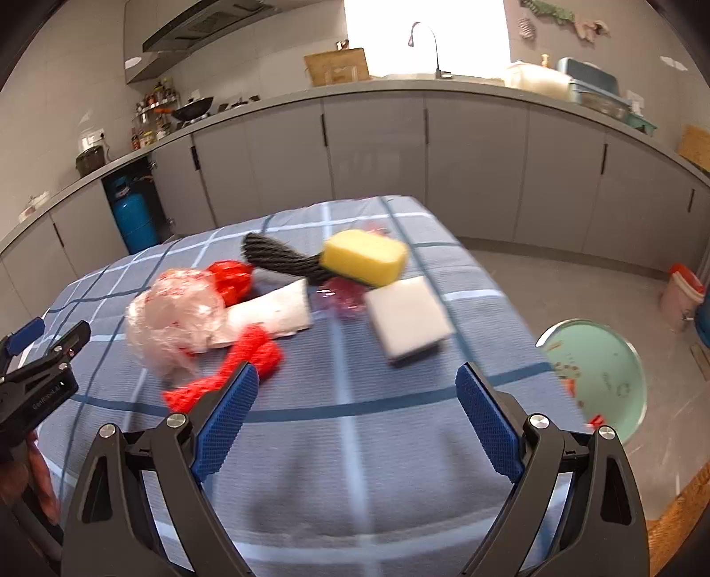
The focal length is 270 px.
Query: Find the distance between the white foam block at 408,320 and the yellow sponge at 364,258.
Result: About 6.4 cm.
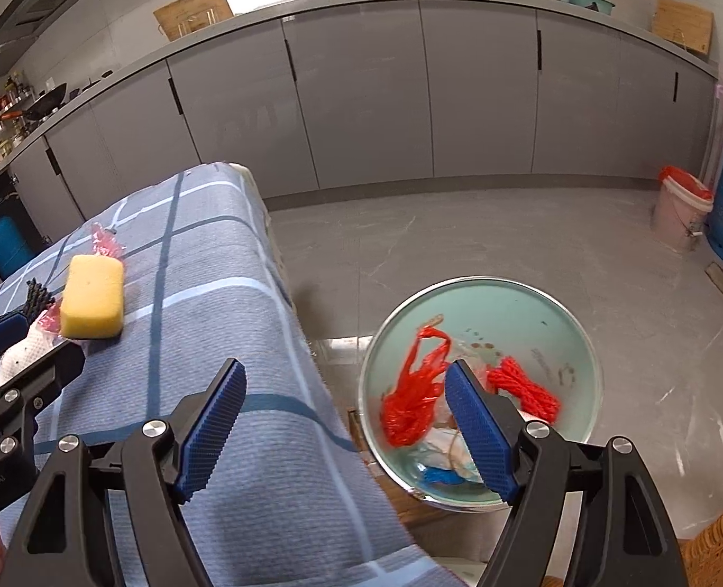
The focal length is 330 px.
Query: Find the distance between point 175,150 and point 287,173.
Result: About 45.7 cm.
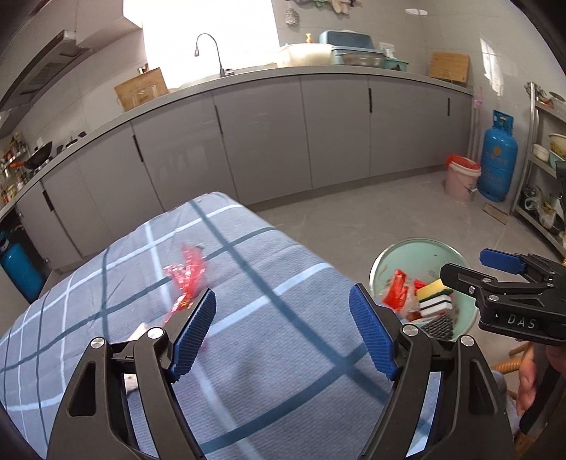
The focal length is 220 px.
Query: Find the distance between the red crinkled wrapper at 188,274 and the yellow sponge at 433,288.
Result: About 40.6 cm.
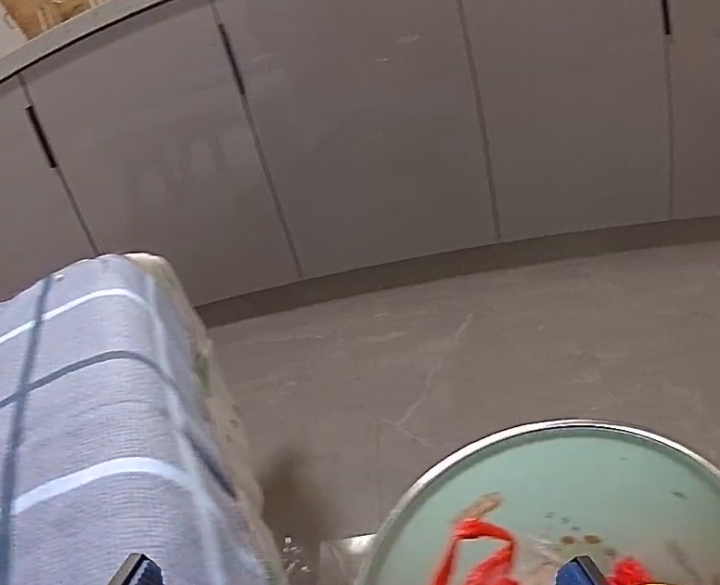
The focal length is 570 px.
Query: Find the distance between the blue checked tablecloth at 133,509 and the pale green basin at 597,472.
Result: About 25.8 cm.
